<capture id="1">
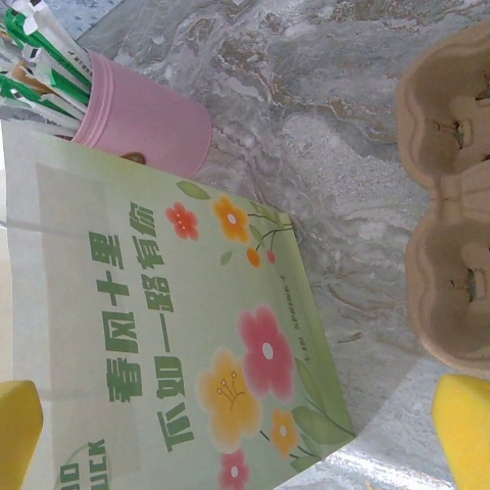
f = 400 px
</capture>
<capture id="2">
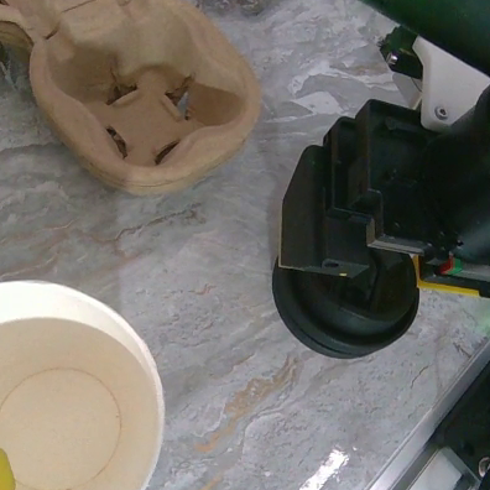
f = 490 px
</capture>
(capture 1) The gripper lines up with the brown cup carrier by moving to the right.
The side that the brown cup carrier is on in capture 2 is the left.
